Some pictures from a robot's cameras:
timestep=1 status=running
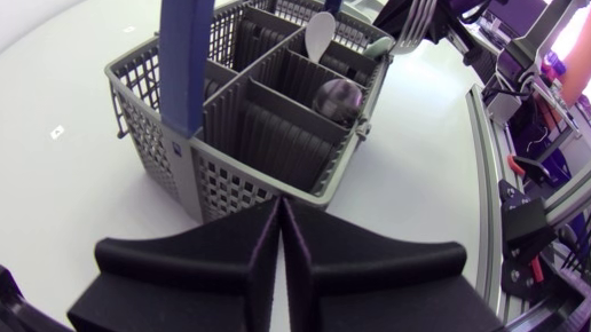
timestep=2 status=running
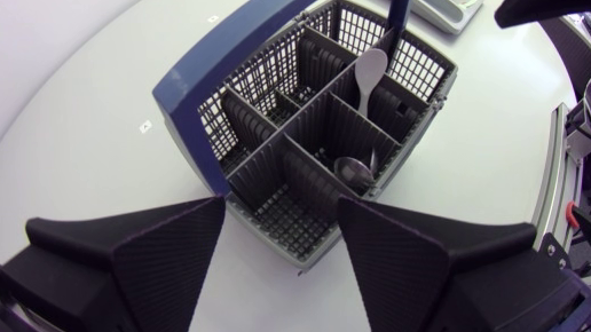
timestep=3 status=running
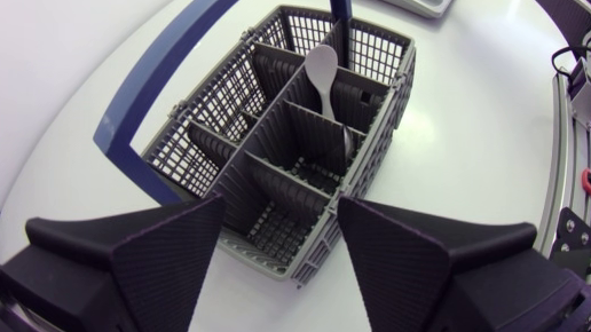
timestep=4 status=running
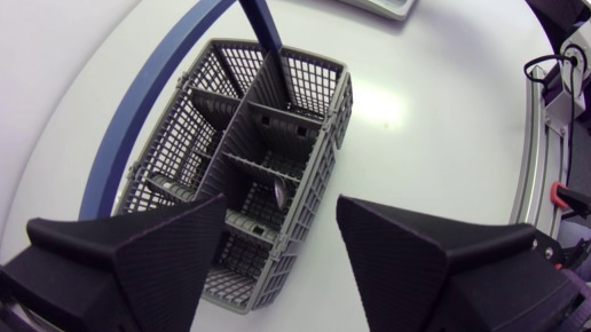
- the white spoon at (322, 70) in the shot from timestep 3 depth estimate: 19.9 centimeters.
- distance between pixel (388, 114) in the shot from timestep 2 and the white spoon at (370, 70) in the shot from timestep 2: 4.6 centimeters.
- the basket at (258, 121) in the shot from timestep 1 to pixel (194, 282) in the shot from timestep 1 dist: 13.2 centimeters.
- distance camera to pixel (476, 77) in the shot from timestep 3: 30.2 centimeters.
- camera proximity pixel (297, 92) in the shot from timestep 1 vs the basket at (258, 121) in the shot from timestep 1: The basket at (258, 121) in the shot from timestep 1.
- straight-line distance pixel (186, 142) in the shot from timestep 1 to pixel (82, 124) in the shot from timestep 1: 21.7 centimeters.
